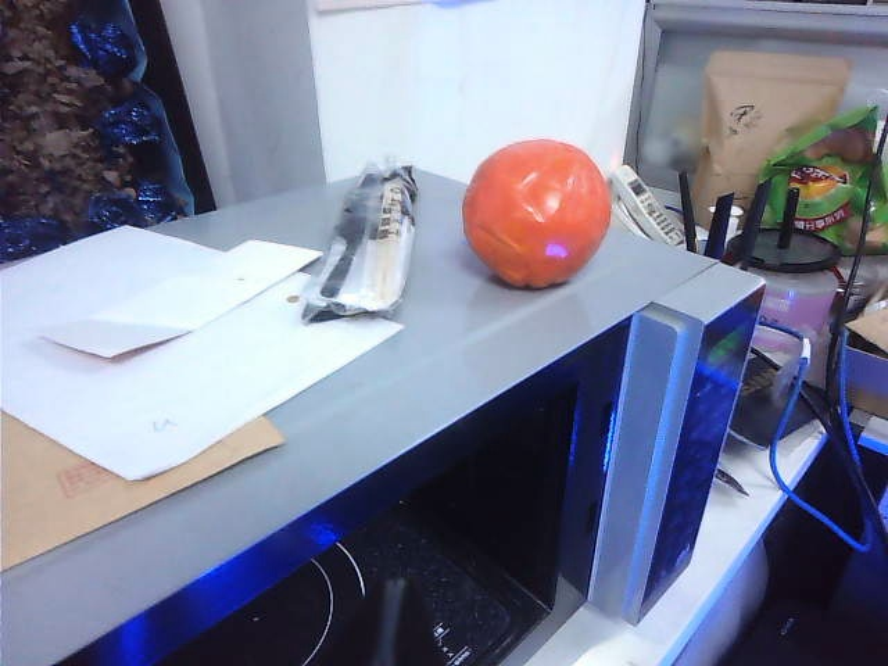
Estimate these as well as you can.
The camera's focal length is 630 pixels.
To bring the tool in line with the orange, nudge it right.
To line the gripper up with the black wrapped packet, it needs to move 4.2 cm to the left.
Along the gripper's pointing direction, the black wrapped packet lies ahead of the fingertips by 27.3 cm.
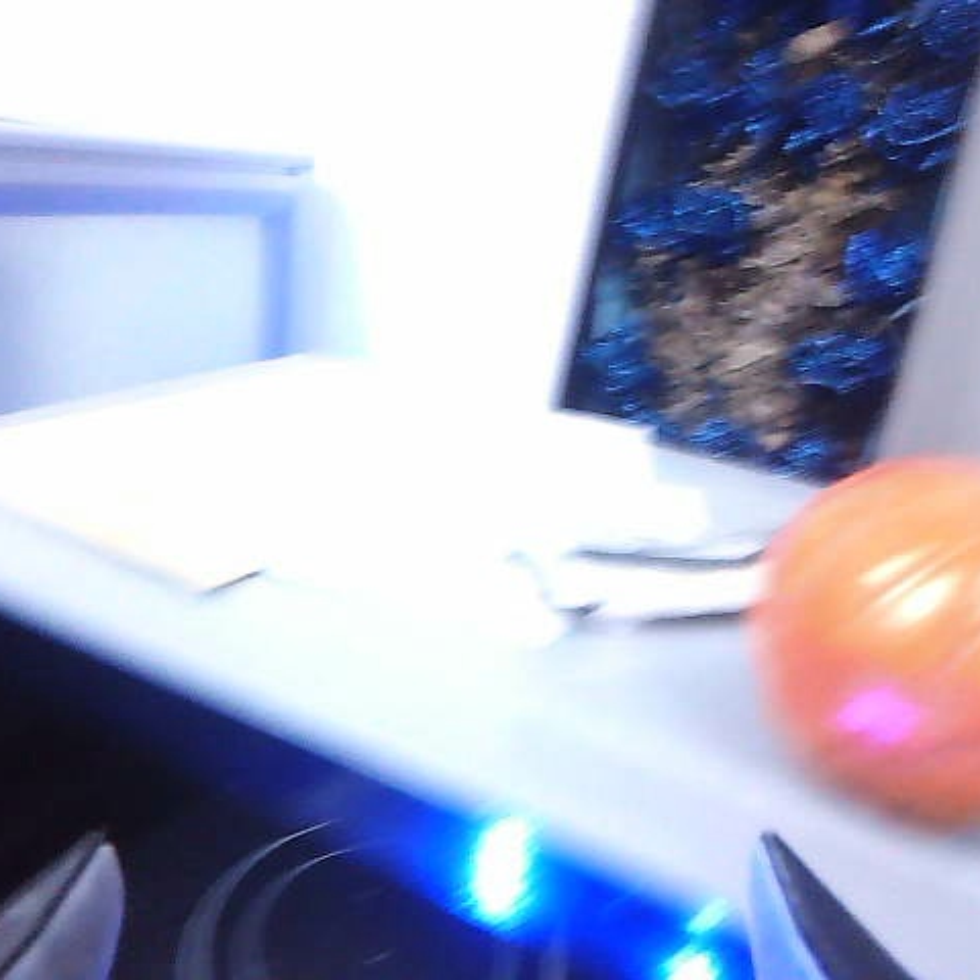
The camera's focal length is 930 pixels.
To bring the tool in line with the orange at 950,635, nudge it right.
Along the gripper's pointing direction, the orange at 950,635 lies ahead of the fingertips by 7.3 cm.
